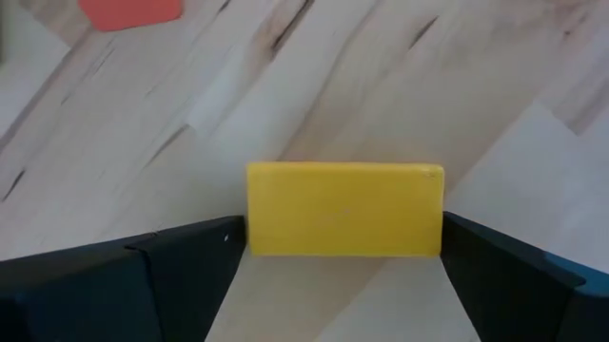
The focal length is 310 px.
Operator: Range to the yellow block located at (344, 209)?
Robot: 8.3 cm
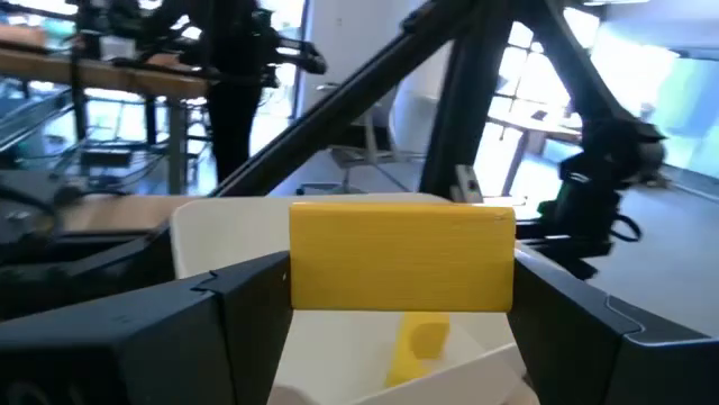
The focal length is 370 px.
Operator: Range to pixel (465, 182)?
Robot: 28.7 cm
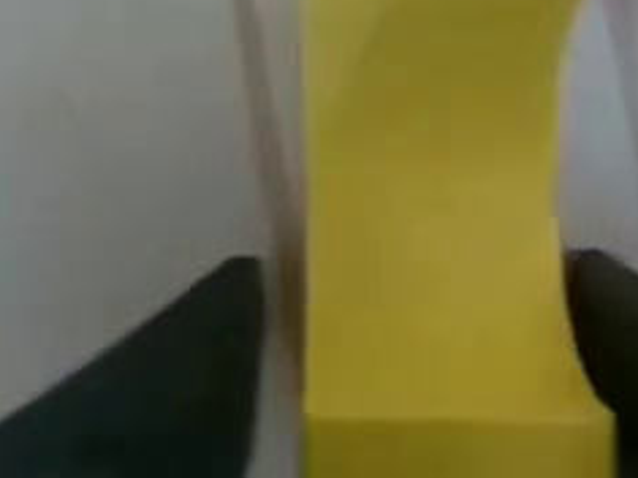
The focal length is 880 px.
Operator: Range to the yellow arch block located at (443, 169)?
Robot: 9.0 cm
